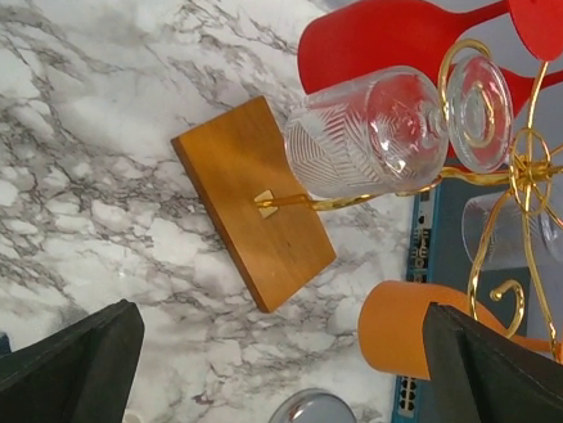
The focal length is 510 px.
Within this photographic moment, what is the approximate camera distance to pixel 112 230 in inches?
18.81

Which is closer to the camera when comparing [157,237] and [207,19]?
[157,237]

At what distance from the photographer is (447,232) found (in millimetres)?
722

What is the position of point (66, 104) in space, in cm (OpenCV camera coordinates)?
(-19.1, -9.4, 46.4)

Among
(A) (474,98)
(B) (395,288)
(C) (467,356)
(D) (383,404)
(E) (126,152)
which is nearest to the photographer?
(C) (467,356)

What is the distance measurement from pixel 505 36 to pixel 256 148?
1.255 feet

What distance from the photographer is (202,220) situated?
1.756 ft

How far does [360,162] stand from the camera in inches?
10.52

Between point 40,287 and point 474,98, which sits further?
point 40,287

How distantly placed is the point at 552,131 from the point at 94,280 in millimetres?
790

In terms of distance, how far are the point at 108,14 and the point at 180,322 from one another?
0.995 ft

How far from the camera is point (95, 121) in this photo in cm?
47.8

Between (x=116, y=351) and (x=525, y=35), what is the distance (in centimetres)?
26.2

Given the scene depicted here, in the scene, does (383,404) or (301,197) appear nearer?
(301,197)

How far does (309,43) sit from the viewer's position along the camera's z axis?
0.386 metres

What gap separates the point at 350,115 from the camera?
0.882ft

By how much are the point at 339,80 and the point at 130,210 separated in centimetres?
24.2

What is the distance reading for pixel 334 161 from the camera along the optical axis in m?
0.282

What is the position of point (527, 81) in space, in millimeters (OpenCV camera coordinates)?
(190, -100, 387)

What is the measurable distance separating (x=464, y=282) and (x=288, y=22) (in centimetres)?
44.1

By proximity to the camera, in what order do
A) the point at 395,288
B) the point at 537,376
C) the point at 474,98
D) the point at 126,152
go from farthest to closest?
the point at 126,152 → the point at 395,288 → the point at 474,98 → the point at 537,376

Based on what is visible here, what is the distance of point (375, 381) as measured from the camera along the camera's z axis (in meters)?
0.674

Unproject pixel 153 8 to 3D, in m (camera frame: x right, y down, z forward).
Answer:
(-0.127, -0.202, 0.524)
